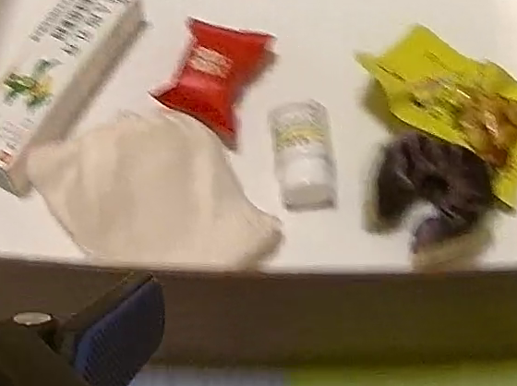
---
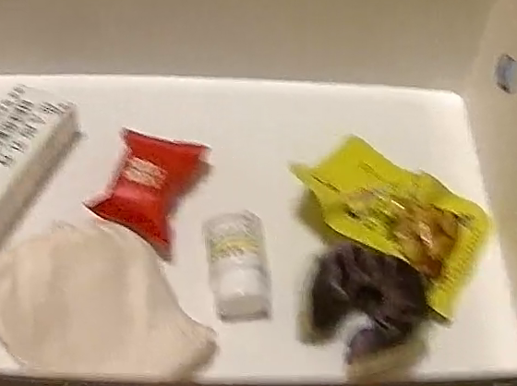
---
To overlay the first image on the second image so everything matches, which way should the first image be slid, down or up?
down
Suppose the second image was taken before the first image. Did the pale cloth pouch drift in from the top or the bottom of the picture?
the bottom
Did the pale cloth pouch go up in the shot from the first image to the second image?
no
